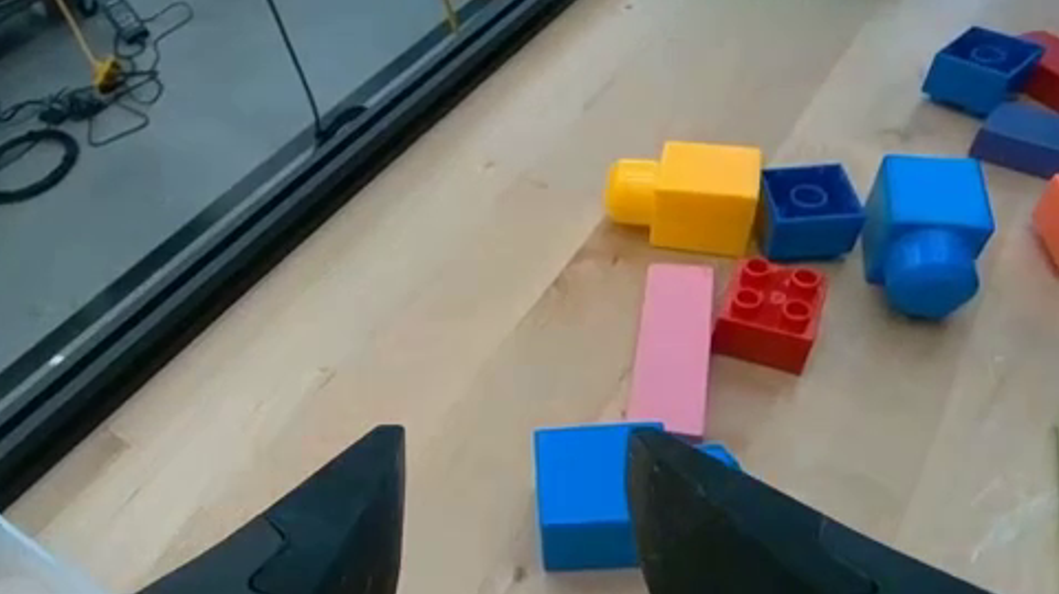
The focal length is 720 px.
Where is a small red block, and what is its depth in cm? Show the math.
Position in the image: (773, 304)
Edge pixels: (724, 300), (818, 325)
Span in the image = sqrt((818 - 724)**2 + (325 - 300)**2) = 97 px
Physical span ~ 3.1 cm
Distance from the camera = focal length * physical span / span in the image = 720 * 3.1 / 97 = 23.0 cm
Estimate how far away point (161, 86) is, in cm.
217.3
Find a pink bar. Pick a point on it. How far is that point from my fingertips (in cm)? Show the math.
Where the fingertips would meet: pixel (514, 470), depth ~ 11.0 cm
Pink bar: pixel (666, 392), depth ~ 23.2 cm
Ahead = object depth - fingertip depth = 23.2 - 11.0 = 12.2 cm
Right of the fingertips ~ 6.0 cm
Down from the fingertips ~ -0.4 cm
Straight-line distance = sqrt(ahead**2 + right**2 + down**2) = sqrt(12.2**2 + 6.0**2 + (-0.4)**2) = 13.6 cm
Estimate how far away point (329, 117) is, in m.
1.925
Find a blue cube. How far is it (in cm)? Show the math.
Position in the image: (983, 64)
Edge pixels: (968, 110), (996, 31)
Span in the image = sqrt((996 - 968)**2 + (110 - 31)**2) = 84 px
Physical span ~ 3.9 cm
Distance from the camera = focal length * physical span / span in the image = 720 * 3.9 / 84 = 33.4 cm
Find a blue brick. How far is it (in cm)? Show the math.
Position in the image: (582, 452)
Edge pixels: (597, 424), (603, 567)
Span in the image = sqrt((603 - 597)**2 + (567 - 424)**2) = 143 px
Physical span ~ 4.2 cm
Distance from the camera = focal length * physical span / span in the image = 720 * 4.2 / 143 = 21.1 cm
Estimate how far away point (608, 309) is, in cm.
27.8
